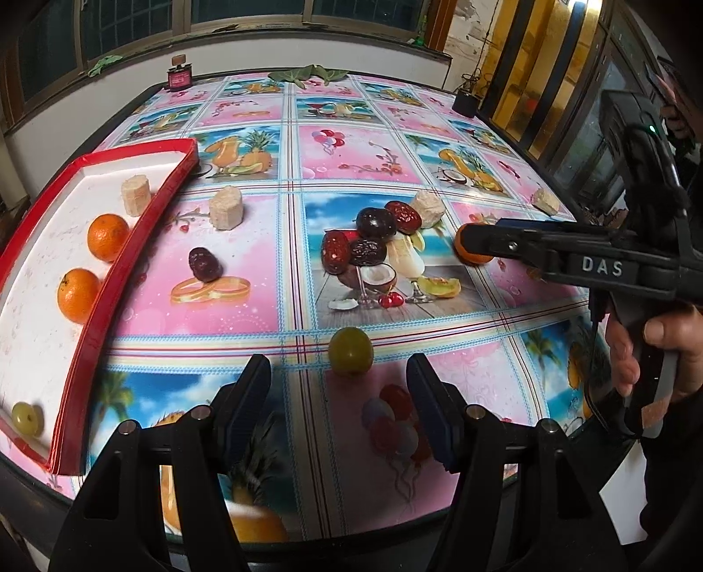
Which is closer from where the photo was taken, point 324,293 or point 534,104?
point 324,293

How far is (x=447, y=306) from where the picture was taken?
0.18 meters

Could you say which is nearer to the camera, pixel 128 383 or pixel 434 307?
pixel 128 383

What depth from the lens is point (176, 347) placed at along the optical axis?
134mm

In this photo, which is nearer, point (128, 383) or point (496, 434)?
point (496, 434)

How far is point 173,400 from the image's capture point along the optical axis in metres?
0.12

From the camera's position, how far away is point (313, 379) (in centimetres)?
13.8

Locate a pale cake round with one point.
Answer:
(135, 194)

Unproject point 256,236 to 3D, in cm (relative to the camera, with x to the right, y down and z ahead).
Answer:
(-6.0, -3.8, 18.9)

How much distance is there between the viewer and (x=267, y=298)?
0.16m

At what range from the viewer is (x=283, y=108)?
341mm

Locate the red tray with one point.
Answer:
(99,305)

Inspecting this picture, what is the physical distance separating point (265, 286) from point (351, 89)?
0.50 m

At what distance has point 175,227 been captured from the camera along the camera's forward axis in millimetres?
184

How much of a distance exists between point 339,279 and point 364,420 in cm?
9.0

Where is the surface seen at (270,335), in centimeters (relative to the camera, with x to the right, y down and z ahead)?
(-3.8, 2.7, 14.8)

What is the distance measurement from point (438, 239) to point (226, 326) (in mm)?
176

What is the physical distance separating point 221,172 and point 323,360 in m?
0.20

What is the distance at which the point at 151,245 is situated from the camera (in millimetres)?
171
